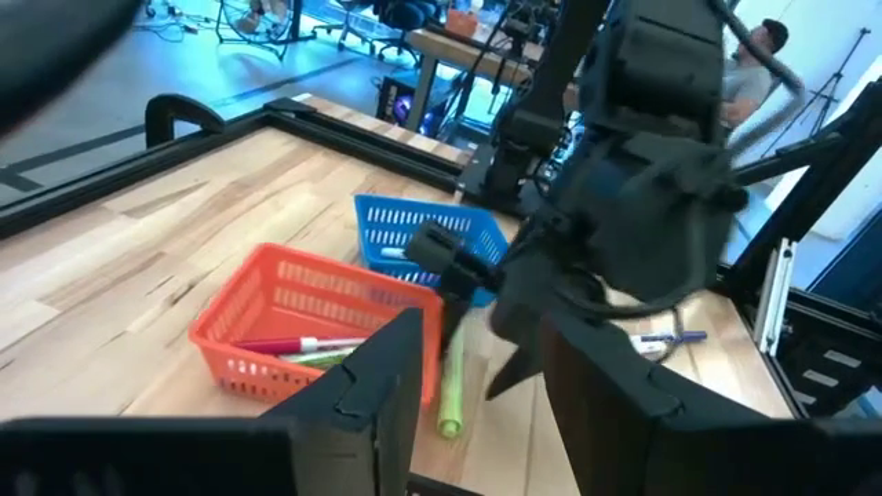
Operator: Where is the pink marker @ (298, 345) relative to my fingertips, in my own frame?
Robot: Along the gripper's own axes, the pink marker @ (298, 345) is offset from the fingertips by 116 millimetres left, 117 millimetres down and 183 millimetres forward.
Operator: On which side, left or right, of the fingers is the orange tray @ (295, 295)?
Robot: Relative to my fingers, the orange tray @ (295, 295) is on my left.
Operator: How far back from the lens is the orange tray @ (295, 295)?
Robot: The distance between the lens and the orange tray @ (295, 295) is 369 millimetres.
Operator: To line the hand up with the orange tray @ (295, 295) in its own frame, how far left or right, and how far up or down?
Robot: To line the gripper up with the orange tray @ (295, 295) in its own frame, it should move 133 millimetres left and 104 millimetres down.
